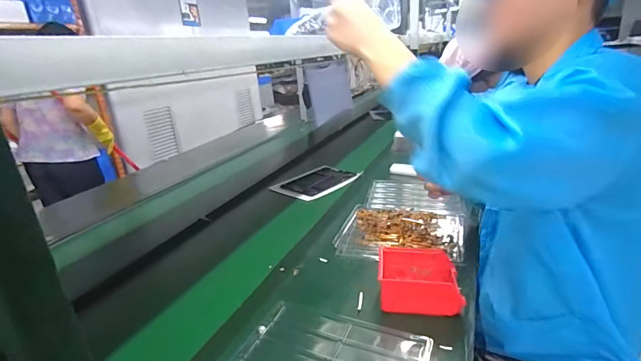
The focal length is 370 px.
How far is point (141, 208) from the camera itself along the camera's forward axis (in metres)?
1.18

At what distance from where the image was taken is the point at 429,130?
17.48 inches

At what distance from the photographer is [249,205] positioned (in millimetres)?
1086

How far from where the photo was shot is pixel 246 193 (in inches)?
47.06

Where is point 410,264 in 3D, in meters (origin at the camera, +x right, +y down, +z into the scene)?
(0.167, 0.156, 0.684)

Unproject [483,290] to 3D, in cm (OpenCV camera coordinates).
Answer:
(31.4, 21.1, 70.9)

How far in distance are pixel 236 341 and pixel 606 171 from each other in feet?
1.96

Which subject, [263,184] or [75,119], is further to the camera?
[75,119]

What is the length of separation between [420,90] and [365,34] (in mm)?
146

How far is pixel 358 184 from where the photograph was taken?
3.892 ft

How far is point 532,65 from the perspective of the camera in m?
0.63

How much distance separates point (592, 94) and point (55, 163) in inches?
81.15

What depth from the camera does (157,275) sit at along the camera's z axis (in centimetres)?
82.0

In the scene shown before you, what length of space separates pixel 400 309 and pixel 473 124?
1.113ft

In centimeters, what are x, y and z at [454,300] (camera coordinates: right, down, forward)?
(21.6, 19.4, 59.4)

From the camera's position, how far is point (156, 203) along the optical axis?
122.4 cm

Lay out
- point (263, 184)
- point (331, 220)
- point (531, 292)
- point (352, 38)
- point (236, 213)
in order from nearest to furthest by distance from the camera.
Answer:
point (352, 38) < point (531, 292) < point (331, 220) < point (236, 213) < point (263, 184)

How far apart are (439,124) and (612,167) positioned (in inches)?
11.04

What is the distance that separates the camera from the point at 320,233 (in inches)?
35.13

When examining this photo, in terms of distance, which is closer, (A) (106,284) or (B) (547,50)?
(B) (547,50)

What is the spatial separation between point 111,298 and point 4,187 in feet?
1.72

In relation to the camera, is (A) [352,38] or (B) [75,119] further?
(B) [75,119]

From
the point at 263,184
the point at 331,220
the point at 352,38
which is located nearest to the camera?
the point at 352,38
